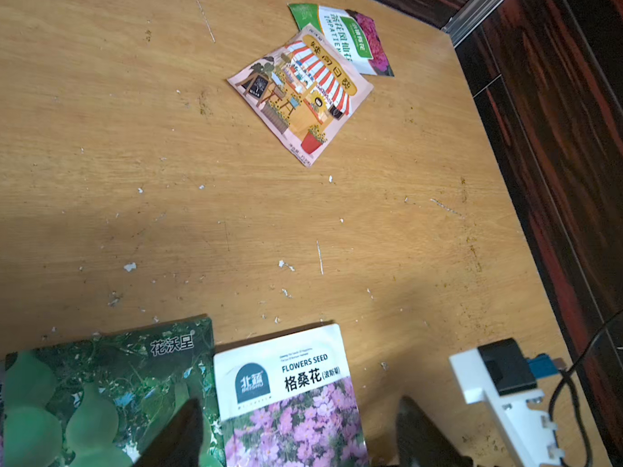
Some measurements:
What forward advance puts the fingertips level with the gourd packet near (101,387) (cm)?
About 6.7 centimeters.

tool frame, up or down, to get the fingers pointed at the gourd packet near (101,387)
Down.

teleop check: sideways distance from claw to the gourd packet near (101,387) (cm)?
Left 11.9 centimeters.

